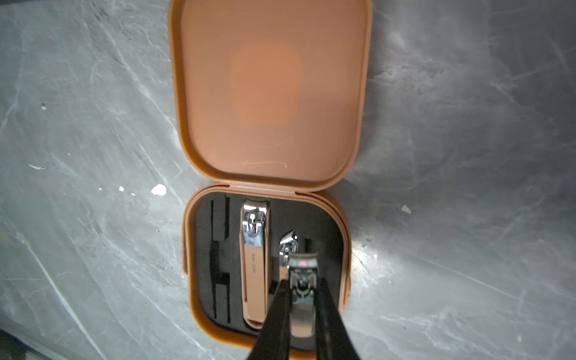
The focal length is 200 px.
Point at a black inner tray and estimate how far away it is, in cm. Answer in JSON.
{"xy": [298, 215], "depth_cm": 12.1}
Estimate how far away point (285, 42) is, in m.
0.10
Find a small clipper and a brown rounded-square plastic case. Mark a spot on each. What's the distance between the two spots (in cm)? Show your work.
Small clipper: pixel (255, 213), depth ≈ 12.1 cm
Brown rounded-square plastic case: pixel (271, 60), depth ≈ 10.4 cm
Offset in the image plane ≈ 7.7 cm
Depth offset = 12.1 − 10.4 = 1.7 cm
Total distance = √(offset in the image plane² + depth offset²) = √(7.7² + 1.7²) = 7.9 cm
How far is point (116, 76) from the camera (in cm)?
14.7
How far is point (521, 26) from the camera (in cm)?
10.0
